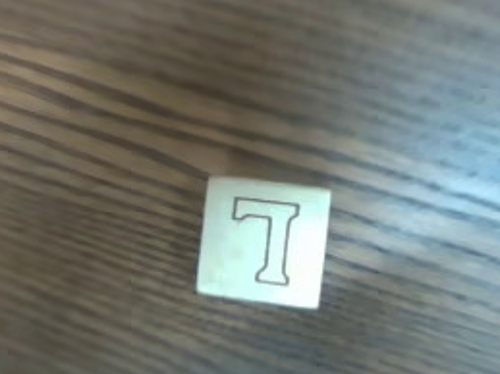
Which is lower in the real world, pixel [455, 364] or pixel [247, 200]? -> pixel [455, 364]
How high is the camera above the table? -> approx. 18.2 centimeters
